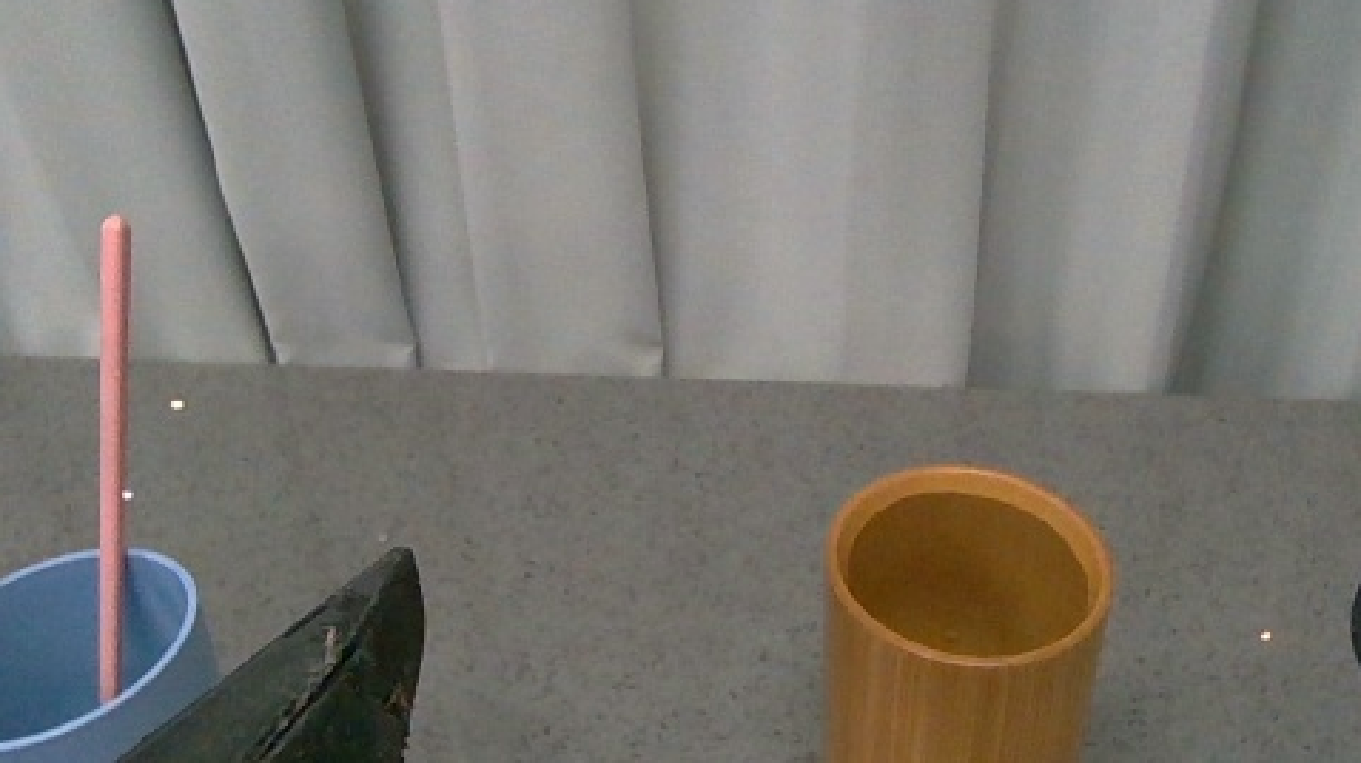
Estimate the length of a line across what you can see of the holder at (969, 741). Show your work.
Actual size: about 7.8 cm
Edges: (824, 699), (1089, 707)
Size in the image = sqrt((1089 - 824)^2 + (707 - 699)^2) = 265 px
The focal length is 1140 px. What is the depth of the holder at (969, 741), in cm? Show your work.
Distance from the camera = focal length * actual size / size in the image = 1140 * 7.8 / 265 = 33.6 cm
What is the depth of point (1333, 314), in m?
0.613
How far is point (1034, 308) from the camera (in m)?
0.643
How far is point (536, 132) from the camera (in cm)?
55.4
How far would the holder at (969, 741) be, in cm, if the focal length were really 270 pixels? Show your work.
Distance from the camera = focal length * actual size / size in the image = 270 * 7.8 / 265 = 7.9 cm
